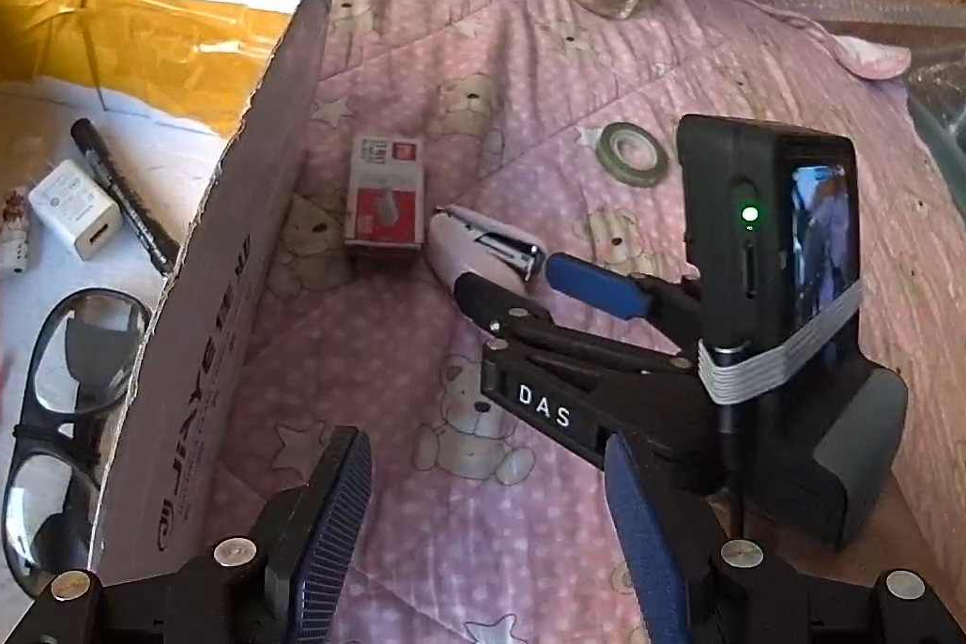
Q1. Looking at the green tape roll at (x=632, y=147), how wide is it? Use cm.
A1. About 5.2cm, judging by the image.

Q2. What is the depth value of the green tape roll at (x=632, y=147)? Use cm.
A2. Around 37.5cm.

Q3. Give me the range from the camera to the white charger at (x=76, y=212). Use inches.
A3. Approximately 8.6in.

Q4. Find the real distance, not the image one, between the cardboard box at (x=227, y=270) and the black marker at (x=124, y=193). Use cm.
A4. Roughly 12.3cm.

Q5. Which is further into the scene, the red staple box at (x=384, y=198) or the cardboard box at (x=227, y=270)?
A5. The red staple box is further away.

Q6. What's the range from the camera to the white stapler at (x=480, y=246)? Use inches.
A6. Its depth is about 10.9in.

